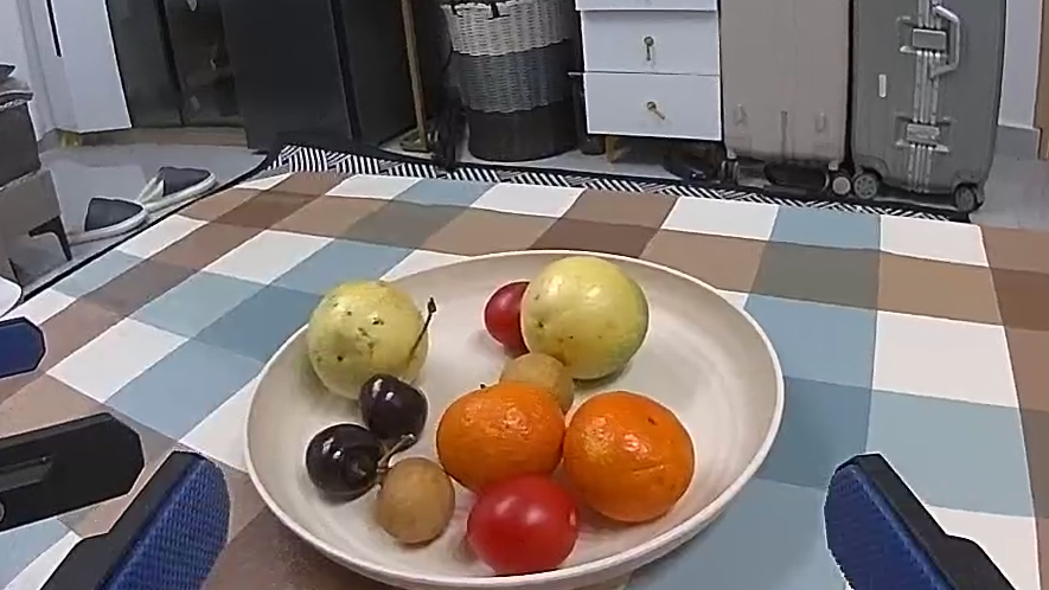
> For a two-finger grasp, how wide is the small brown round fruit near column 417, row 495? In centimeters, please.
3 cm.
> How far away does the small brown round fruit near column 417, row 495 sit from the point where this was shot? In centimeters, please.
24 cm.
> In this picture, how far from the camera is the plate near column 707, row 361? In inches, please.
13 in.
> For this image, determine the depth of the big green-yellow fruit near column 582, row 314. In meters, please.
0.30 m.
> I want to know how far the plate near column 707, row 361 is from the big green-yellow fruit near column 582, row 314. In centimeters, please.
7 cm.
